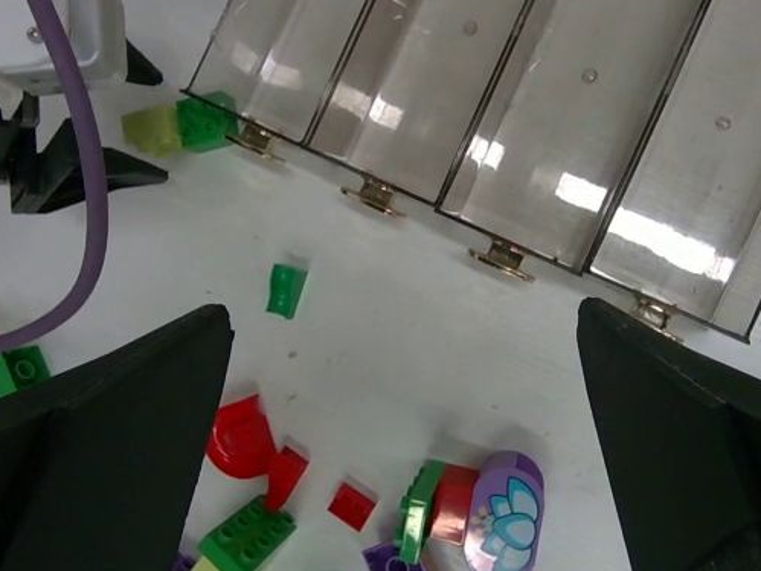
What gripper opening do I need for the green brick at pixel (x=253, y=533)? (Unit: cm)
roughly 3.1 centimeters
